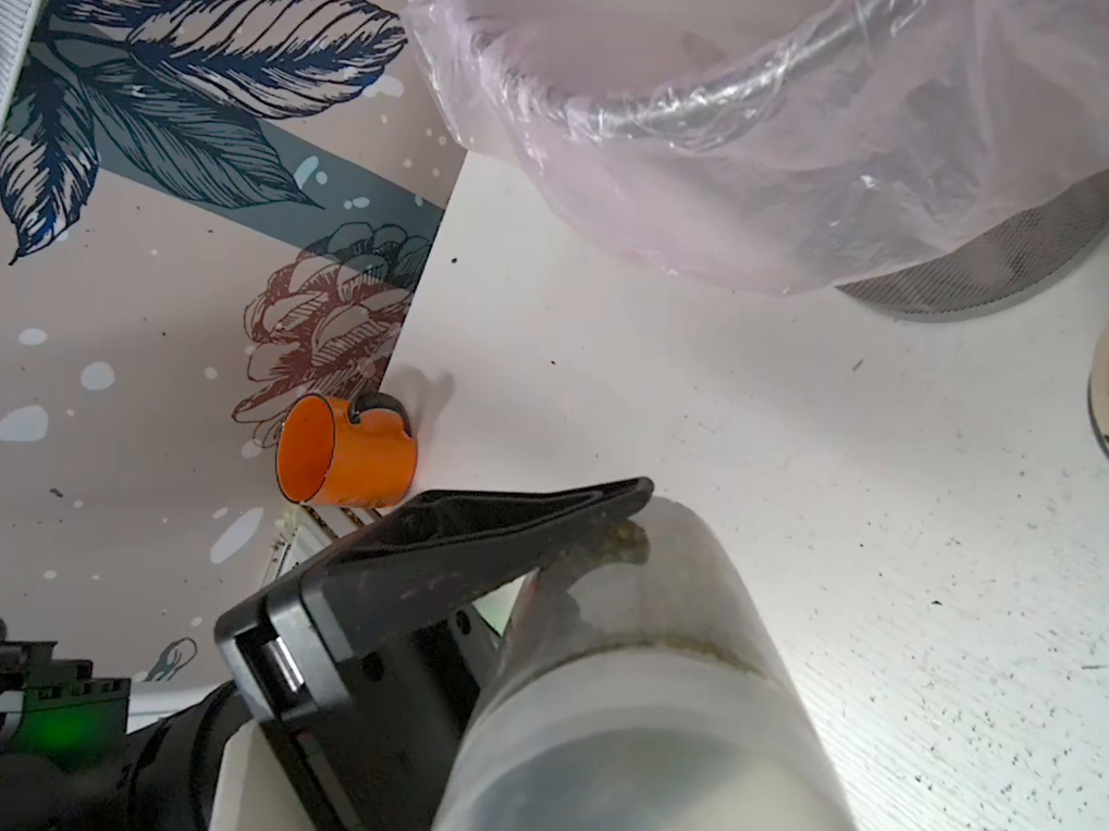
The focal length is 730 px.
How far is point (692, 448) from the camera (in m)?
0.496
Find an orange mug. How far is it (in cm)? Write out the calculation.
Position in the image: (347, 448)
Edges: (278, 448), (416, 448)
Span in the image = 416 − 278 = 138 px
Real span ≈ 11.6 cm
Depth = focal length × real span ÷ span in the image = 730 × 11.6 ÷ 138 = 61.4 cm
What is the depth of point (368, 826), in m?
0.175
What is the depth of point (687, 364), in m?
0.507
